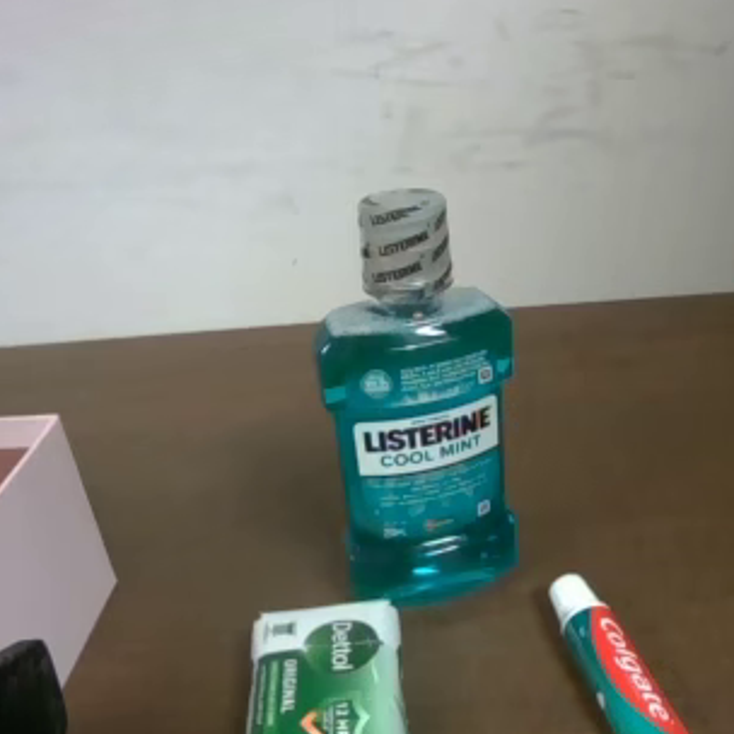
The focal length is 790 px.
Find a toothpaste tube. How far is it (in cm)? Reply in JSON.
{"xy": [590, 628], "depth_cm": 30.2}
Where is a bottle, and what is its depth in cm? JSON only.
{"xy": [411, 348], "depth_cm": 28.6}
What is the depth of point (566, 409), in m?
0.484
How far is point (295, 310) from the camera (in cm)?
63.5
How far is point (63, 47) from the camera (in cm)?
52.9
